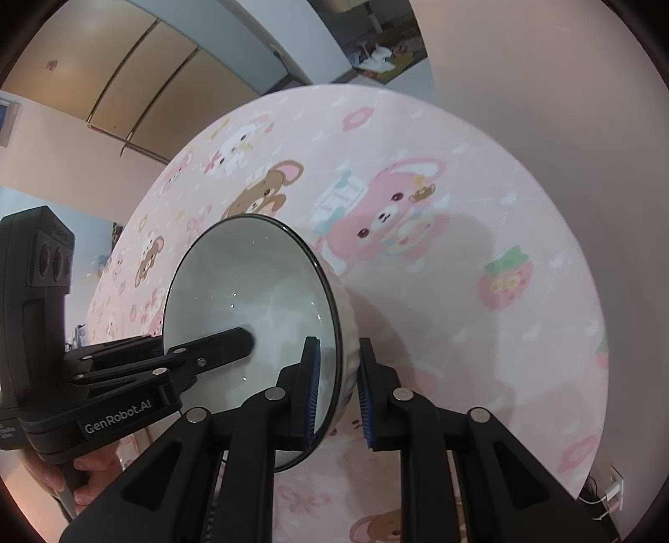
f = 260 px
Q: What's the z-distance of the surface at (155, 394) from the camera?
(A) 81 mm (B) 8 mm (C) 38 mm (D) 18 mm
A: A
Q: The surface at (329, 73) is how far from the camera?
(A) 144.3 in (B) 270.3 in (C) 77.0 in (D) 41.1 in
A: D
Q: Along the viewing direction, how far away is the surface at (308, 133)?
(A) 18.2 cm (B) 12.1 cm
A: A
